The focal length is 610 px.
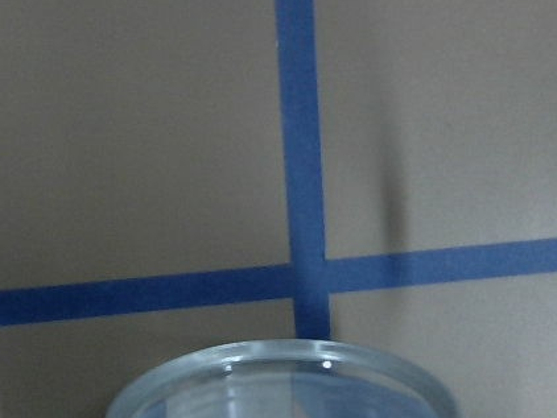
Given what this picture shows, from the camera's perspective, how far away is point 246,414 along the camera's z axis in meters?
0.161

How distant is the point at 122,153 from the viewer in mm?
160

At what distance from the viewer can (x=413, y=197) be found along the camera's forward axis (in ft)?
0.569

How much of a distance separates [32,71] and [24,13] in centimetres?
1.4

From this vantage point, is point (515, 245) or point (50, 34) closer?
point (50, 34)

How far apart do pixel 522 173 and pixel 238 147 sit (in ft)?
0.262

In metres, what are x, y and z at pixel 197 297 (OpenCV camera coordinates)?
(-0.023, 0.025, 0.169)

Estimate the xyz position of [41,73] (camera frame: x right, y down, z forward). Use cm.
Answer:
(-6.1, -3.5, 15.4)

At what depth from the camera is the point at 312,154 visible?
0.550ft

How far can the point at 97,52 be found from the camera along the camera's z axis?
0.156m

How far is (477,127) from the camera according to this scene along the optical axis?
17.3 centimetres

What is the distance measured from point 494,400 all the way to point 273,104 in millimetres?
110

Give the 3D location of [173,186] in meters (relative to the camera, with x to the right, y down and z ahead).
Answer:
(-0.028, -0.006, 0.164)

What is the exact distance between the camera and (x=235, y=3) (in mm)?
159

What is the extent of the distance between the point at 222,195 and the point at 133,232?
2.6cm

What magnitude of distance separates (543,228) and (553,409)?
0.056 m

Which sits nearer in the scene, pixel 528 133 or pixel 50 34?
pixel 50 34

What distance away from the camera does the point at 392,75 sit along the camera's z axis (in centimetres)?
16.8

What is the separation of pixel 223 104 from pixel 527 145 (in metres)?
0.085

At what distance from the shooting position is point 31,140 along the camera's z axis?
0.156 meters
